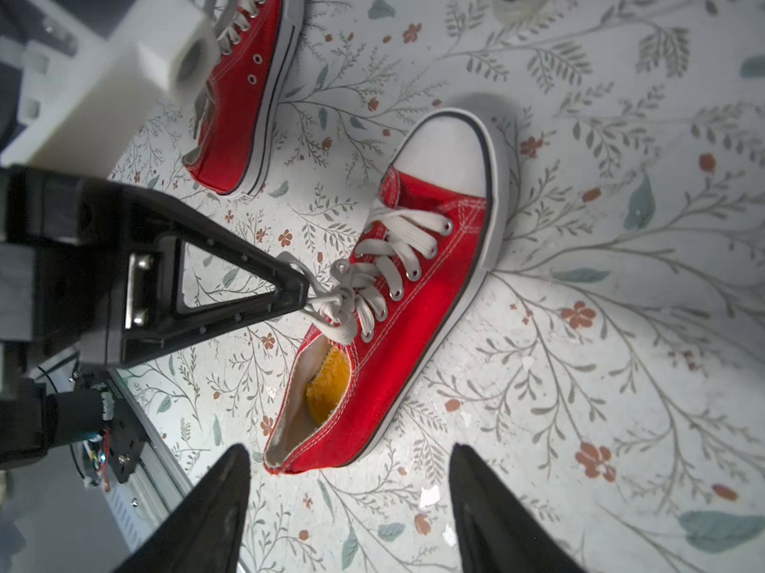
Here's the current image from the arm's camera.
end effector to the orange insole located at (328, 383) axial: 109 mm
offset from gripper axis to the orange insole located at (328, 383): 18 mm to the left, 72 mm down
